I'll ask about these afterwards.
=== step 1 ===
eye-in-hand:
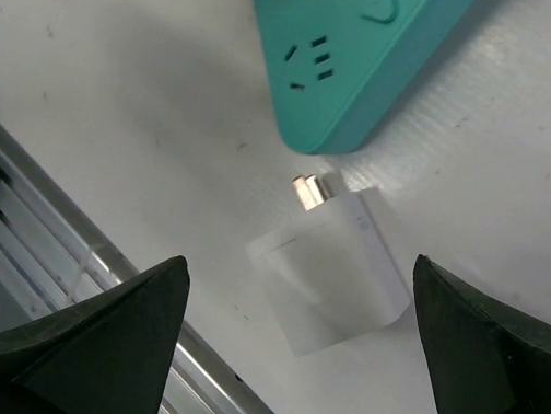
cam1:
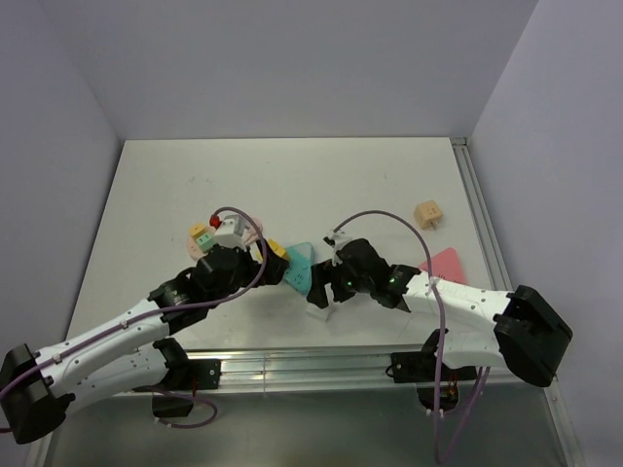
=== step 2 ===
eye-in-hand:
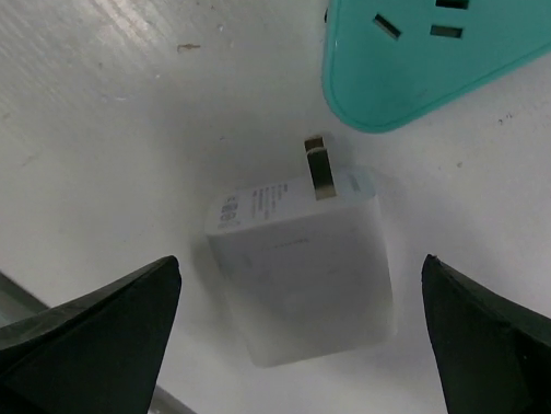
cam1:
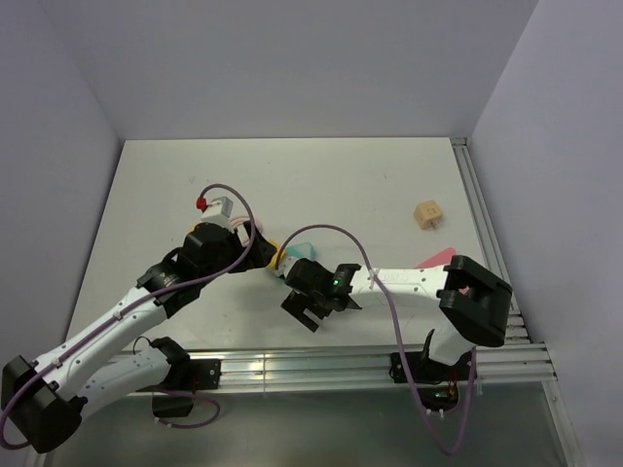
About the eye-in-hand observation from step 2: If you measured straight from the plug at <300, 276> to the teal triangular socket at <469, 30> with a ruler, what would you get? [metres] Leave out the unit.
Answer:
0.082
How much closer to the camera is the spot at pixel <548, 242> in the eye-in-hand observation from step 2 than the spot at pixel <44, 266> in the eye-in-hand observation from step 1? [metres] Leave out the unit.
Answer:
0.157
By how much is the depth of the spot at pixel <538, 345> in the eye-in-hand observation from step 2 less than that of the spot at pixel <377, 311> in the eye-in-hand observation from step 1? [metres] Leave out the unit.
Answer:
0.098
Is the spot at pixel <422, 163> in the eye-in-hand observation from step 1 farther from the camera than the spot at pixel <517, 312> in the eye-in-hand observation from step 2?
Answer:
yep
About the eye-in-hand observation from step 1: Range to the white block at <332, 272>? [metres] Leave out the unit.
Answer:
0.175
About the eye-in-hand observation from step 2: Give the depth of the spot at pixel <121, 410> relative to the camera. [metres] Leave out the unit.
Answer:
0.108
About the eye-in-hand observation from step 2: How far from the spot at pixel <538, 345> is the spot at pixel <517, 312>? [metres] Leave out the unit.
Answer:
0.022
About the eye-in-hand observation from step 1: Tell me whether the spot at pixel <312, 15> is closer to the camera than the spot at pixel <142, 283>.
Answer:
nope
